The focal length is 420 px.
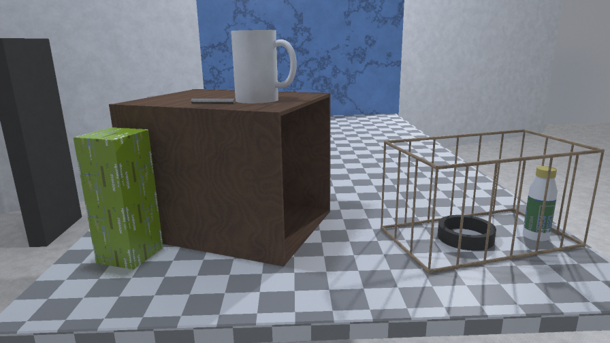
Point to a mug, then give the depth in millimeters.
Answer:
(259, 65), 662 millimeters

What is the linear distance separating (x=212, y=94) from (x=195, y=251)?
0.29 meters

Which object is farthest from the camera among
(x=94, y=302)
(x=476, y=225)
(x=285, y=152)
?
(x=285, y=152)

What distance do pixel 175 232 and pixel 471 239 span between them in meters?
0.49

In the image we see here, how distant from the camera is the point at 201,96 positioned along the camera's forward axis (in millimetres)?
779

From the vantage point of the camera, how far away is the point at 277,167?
0.61 m

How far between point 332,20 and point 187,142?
4.556ft

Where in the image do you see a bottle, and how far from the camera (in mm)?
(537,205), 712 mm

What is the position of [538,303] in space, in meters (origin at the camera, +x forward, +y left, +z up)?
(0.556, -0.308, -0.173)

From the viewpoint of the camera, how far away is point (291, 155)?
853mm

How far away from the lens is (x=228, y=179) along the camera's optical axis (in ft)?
2.12

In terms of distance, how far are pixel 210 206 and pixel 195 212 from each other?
0.03m

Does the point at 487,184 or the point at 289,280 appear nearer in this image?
the point at 289,280

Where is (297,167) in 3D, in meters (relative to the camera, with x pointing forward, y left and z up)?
(0.855, 0.016, 0.009)

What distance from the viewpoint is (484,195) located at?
93.9 cm

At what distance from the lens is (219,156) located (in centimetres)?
64.2

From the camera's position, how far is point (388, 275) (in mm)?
628

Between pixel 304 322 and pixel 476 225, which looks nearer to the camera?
pixel 304 322

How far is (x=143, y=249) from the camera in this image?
26.54 inches
